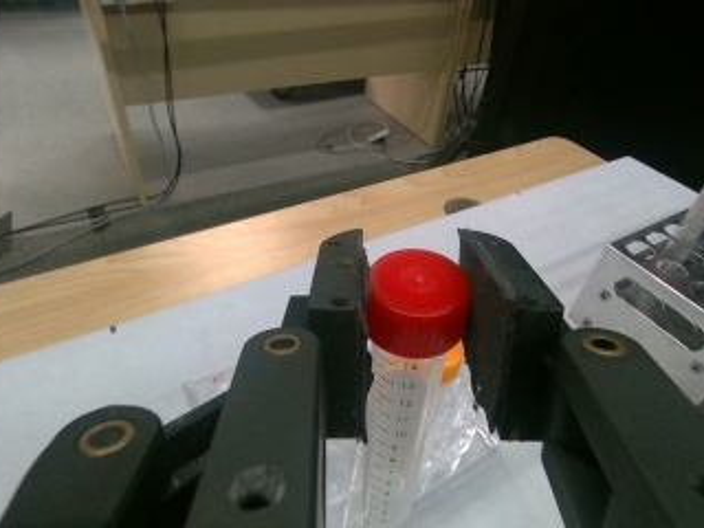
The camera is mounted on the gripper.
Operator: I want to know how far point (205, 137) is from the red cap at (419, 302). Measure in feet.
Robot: 6.6
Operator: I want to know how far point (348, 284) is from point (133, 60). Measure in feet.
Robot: 4.7
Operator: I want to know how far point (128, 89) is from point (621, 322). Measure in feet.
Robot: 4.5
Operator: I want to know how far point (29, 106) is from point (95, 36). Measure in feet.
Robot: 3.6
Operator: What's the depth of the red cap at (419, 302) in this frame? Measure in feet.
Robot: 0.3
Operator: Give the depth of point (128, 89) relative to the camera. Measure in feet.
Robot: 4.4
